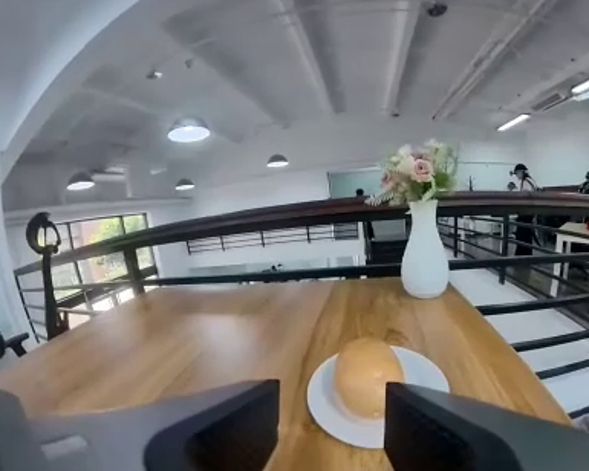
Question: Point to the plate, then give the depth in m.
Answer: (x=421, y=376), 0.21 m

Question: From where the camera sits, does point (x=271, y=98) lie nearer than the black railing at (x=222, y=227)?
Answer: No

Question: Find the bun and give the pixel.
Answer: (x=366, y=376)

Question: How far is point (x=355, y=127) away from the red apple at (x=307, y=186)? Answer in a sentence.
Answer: This image doesn't seem to have a red apple in it.

